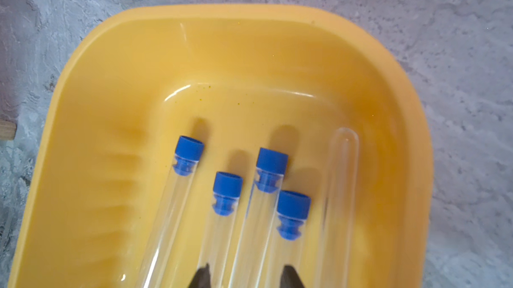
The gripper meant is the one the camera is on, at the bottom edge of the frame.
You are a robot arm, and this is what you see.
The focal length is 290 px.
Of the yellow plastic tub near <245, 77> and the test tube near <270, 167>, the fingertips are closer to the test tube.
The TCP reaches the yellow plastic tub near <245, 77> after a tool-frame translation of 0.1 cm right, 3.4 cm up and 9.9 cm forward.
